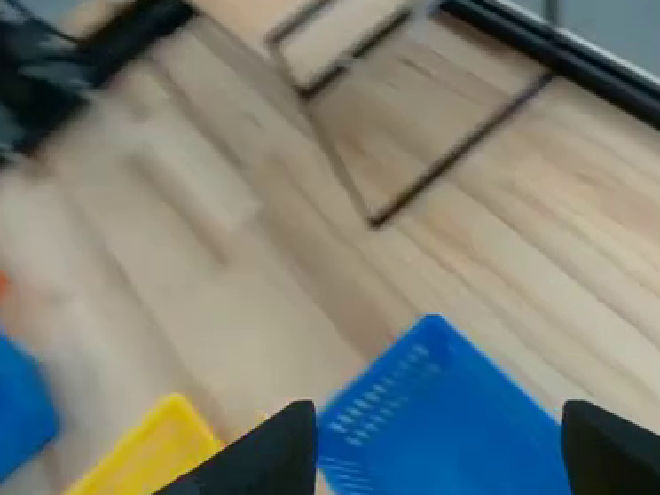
Given the wrist camera frame, should the end effector be moved up or down to point directly at the blue basket at column 439, row 440? Tell me briefly.
Move the hand down.
you're the gripper. is the yellow basket at column 167, row 446 less than 25 inches from your fingertips?
yes
The blue basket at column 439, row 440 — how far ahead of the fingertips along the approach axis? Round it. Tell me briefly.
Close to 9 inches.
